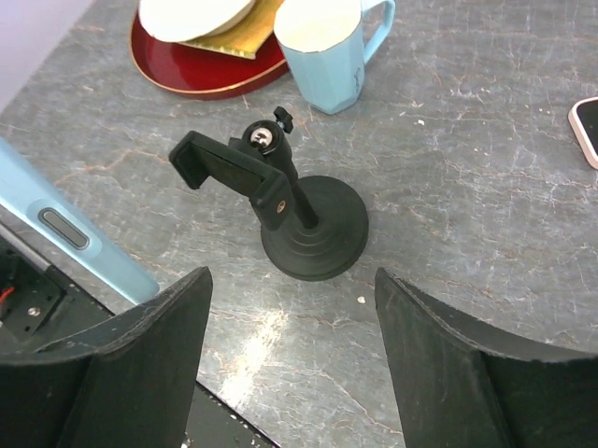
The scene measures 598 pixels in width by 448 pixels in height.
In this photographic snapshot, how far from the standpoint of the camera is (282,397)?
1.101 ft

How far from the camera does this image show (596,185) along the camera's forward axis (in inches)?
13.11

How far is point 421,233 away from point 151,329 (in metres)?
0.312

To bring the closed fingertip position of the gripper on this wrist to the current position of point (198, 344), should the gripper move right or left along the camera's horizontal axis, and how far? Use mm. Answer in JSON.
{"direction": "left", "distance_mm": 32}

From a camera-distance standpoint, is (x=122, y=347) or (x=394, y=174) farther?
(x=394, y=174)

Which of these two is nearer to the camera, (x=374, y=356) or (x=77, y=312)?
(x=374, y=356)

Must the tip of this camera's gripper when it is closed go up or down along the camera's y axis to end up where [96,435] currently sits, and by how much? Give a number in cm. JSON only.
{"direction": "down", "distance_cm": 1.8}

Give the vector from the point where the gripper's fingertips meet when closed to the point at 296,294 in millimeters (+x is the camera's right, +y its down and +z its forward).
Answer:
(1, 49, 216)

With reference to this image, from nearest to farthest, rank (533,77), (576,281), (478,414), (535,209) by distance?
(478,414), (576,281), (535,209), (533,77)

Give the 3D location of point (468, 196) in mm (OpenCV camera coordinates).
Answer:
(168, -28, 357)

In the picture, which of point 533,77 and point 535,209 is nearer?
point 535,209

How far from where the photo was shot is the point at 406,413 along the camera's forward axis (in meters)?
0.105

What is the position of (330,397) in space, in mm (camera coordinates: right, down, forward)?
(30, 155, 326)

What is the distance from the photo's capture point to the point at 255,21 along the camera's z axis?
0.470 metres

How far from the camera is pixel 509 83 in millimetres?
388

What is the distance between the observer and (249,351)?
1.169ft

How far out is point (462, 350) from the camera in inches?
2.76

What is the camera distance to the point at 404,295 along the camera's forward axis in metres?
0.109

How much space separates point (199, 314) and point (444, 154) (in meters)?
0.330

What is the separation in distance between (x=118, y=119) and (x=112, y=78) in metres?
0.083

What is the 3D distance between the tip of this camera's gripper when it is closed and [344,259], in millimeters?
208

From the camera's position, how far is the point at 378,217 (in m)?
0.372

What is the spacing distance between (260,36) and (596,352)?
476mm

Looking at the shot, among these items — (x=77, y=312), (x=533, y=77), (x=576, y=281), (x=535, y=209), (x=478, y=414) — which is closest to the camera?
(x=478, y=414)

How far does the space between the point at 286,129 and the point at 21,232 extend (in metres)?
0.438

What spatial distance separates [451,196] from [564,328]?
0.147 m

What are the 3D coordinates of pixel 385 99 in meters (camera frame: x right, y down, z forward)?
(0.101, -0.144, 0.417)
